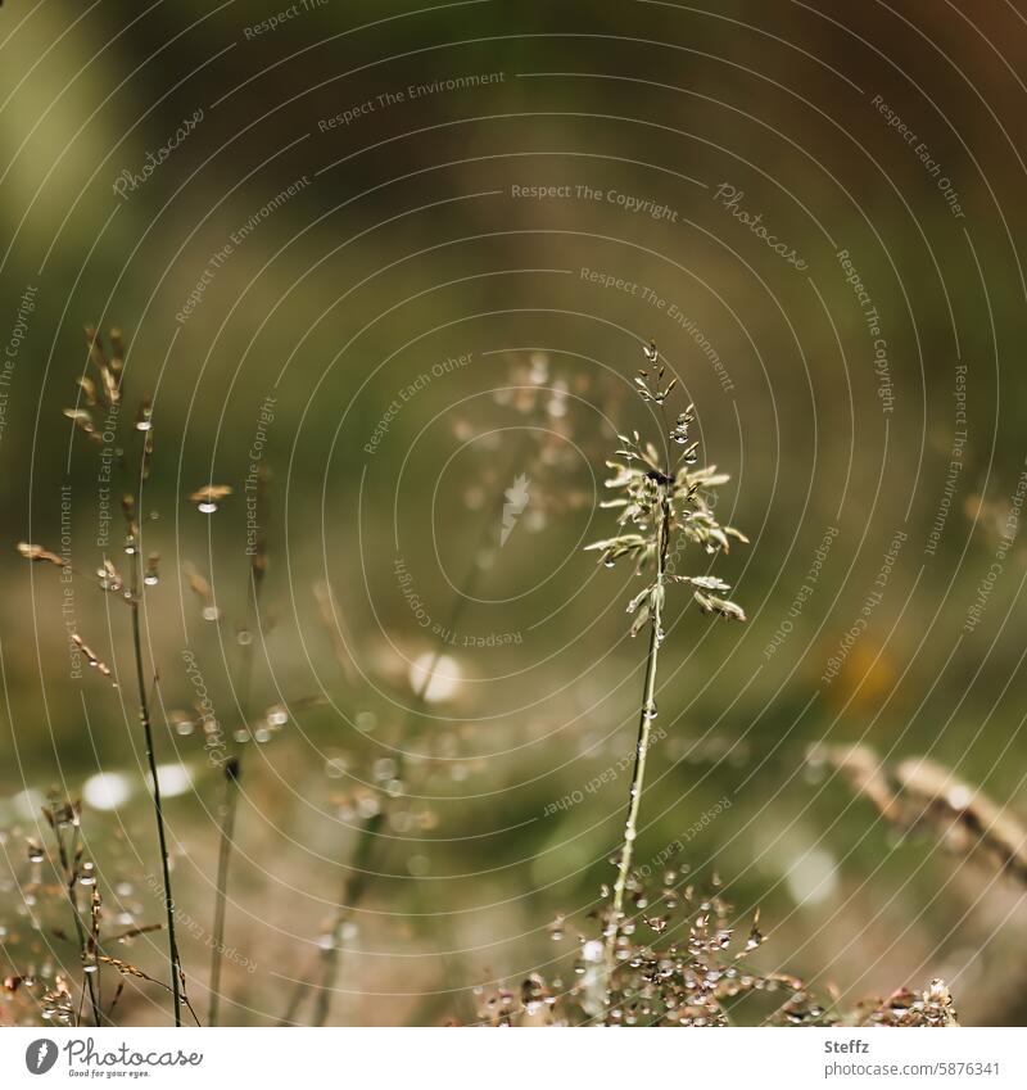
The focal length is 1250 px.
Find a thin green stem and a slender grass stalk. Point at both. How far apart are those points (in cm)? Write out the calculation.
Thin green stem: pixel (641, 747), depth ≈ 25.7 cm
Slender grass stalk: pixel (645, 542), depth ≈ 22.8 cm
Gap across the image ≈ 4.2 cm
Depth gap = 25.7 − 22.8 = 2.9 cm
Straight-line distance = √(gap across the image² + depth gap²) = √(4.2² + 2.9²) = 5.1 cm
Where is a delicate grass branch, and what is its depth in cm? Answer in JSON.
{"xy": [152, 751], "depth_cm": 22.0}
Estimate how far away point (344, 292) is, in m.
0.288
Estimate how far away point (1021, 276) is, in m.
0.290
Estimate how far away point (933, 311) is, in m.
0.292
